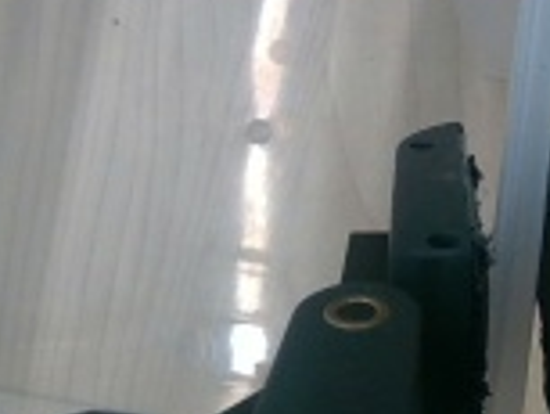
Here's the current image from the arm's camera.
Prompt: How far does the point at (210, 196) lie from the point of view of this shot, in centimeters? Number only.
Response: 20.3

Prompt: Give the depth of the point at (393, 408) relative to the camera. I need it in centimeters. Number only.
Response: 6.5

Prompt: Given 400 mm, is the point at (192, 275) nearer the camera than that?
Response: yes

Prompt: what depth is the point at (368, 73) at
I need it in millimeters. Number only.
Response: 194

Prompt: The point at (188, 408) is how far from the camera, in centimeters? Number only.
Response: 19.7

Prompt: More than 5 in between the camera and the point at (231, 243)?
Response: yes

